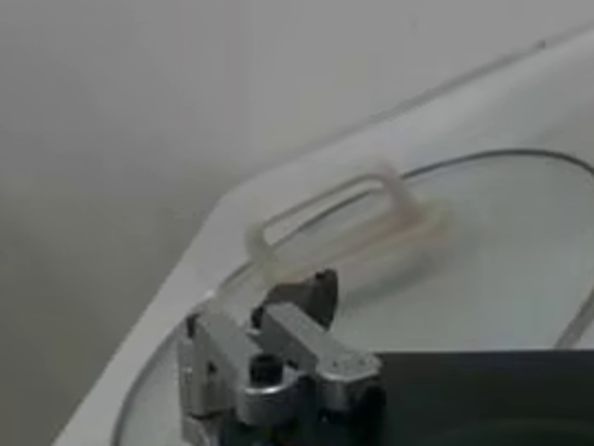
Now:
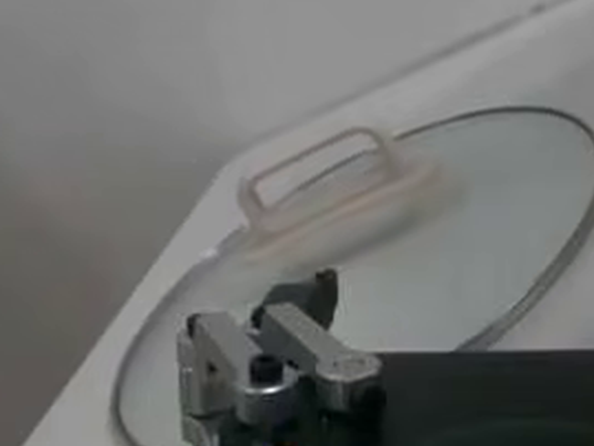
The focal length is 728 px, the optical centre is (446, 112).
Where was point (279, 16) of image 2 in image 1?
[283, 48]
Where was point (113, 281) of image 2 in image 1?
[108, 312]
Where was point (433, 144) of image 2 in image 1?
[441, 185]
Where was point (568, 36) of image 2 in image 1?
[575, 75]
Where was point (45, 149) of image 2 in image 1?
[42, 177]
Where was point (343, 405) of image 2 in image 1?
on the gripper
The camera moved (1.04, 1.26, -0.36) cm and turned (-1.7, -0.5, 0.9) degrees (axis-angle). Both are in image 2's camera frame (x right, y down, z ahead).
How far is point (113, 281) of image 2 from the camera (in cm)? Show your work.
In image 1: (108, 312)
Lens distortion: small
Without the rotation = (108, 312) rotated by (1.7, 0.5, -0.9) degrees = (121, 293)
Disparity in y = 293 - 281 = 12 px
Pixels from centre = 293 - 112 = 181 px
Depth = (focal length * move down - pixels from centre * move ahead) / disparity = (728 * 1.26 - 181 * (-0.36)) / 12 = (917.28 - (-65.16)) / 12 = 982.44 / 12 = 81.9 cm
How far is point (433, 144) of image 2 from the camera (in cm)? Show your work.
In image 1: (441, 185)
Lens distortion: small
Without the rotation = (441, 185) rotated by (1.7, 0.5, -0.9) degrees = (448, 163)
Disparity in y = 163 - 144 = 19 px
Pixels from centre = 163 - 112 = 51 px
Depth = (focal length * move down - pixels from centre * move ahead) / disparity = (728 * 1.26 - 51 * (-0.36)) / 19 = (917.28 - (-18.36)) / 19 = 935.64 / 19 = 49.2 cm
